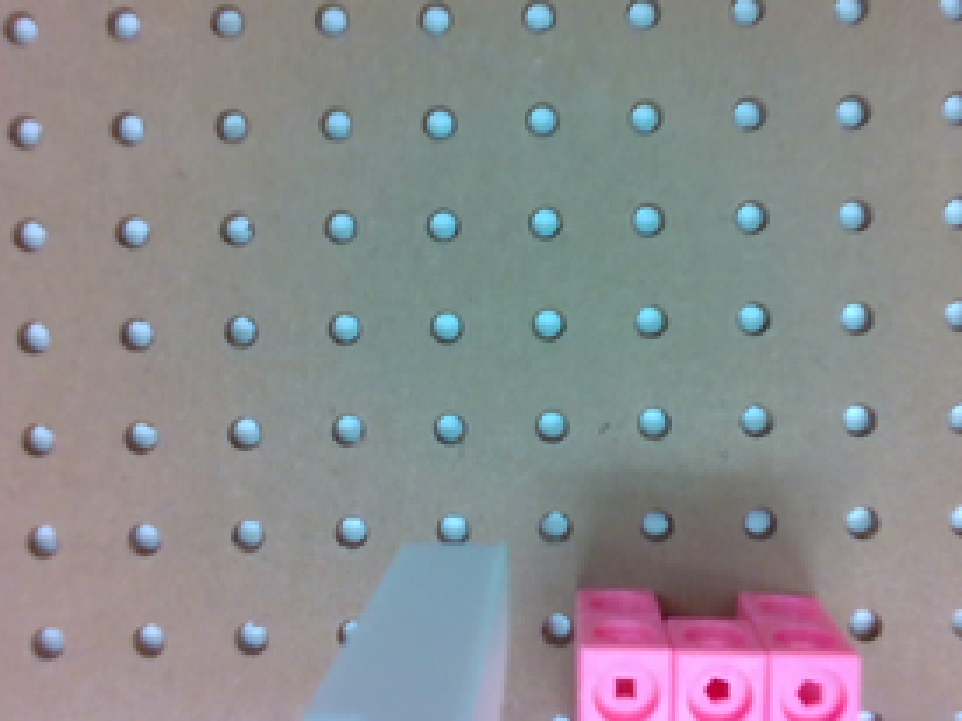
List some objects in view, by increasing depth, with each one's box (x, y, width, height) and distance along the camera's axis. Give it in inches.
- pink plastic block: [577, 588, 95, 133], 8.9 in
- pink plastic block: [668, 620, 98, 101], 9.0 in
- pink plastic block: [738, 592, 123, 129], 9.0 in

